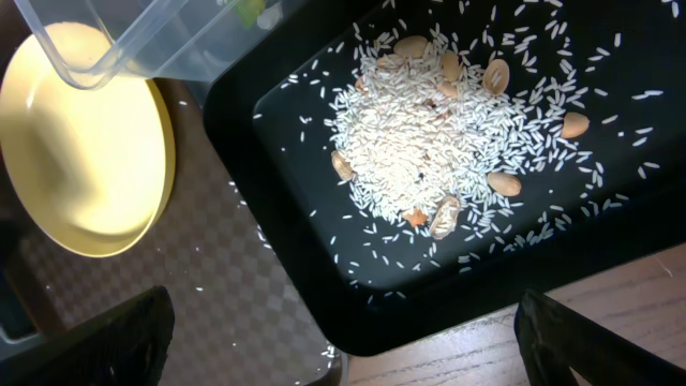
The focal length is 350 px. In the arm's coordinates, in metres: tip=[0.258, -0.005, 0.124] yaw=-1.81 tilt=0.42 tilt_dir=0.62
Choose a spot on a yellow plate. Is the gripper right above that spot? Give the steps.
Yellow plate: pixel (87, 139)
Where the gripper would land: (407, 215)
Gap right in the image ≈ -0.275 m
Gap up in the image ≈ 0.044 m
Image right, in the arm's axes = (cos(yaw), sin(yaw)) = (cos(-1.81), sin(-1.81)) = (-0.237, -0.972)
Image up, in the arm's axes = (-sin(yaw), cos(yaw)) = (0.972, -0.237)
Move = gap right * image right + gap up * image up = -0.275 * (-0.237, -0.972) + 0.044 * (0.972, -0.237) = (0.108, 0.257) m
New position = tip + move = (0.258, -0.005) + (0.108, 0.257) = (0.366, 0.252) m
Length of the move = sqrt(0.108^2 + 0.257^2) = 0.279 m
Lined up (within 0.02 m)? 0.279 >= 0.02, so no
